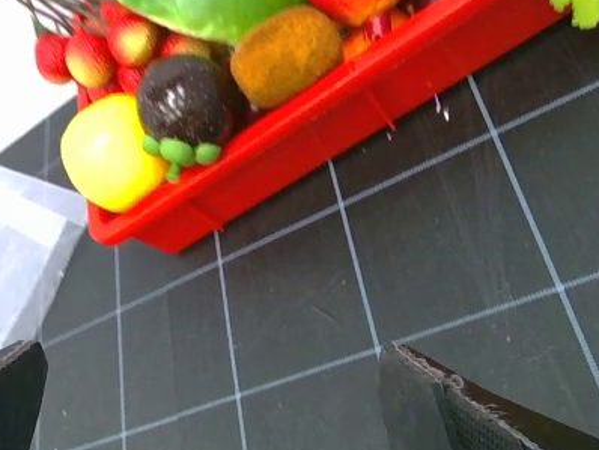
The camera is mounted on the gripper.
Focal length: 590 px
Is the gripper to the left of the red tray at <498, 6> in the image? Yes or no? Yes.
